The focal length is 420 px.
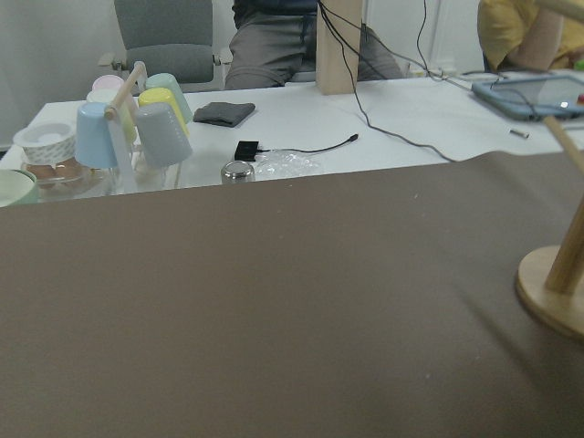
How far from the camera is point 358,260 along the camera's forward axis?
43.8 cm

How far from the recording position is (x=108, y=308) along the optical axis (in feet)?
1.278

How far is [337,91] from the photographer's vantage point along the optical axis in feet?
3.780

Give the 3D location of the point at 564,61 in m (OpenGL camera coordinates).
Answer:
(0.869, 0.512, -1.350)

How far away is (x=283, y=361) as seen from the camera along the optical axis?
340mm

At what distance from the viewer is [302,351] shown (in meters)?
0.347

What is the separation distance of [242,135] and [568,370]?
76.4 cm

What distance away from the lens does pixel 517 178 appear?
0.570 metres

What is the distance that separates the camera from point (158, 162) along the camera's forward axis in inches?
26.33

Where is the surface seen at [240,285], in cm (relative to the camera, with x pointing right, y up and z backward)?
(-5.1, -6.2, -41.2)

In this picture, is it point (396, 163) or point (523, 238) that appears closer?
point (523, 238)

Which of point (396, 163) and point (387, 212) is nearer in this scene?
point (387, 212)

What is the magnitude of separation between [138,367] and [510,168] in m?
0.532

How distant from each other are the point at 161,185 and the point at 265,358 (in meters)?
0.473

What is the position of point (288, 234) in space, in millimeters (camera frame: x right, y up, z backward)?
(-4, -15, -476)

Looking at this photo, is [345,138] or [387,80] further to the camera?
[387,80]

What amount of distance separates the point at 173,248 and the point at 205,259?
0.043 meters

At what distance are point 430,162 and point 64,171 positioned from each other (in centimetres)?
65.9

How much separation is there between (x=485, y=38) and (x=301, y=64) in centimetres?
64.6

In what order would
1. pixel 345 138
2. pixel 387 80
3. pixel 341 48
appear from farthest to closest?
pixel 387 80
pixel 341 48
pixel 345 138

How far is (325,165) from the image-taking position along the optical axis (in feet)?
2.694

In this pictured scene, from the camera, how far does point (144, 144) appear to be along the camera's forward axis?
654 millimetres

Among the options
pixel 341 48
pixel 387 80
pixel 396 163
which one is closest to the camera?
pixel 396 163
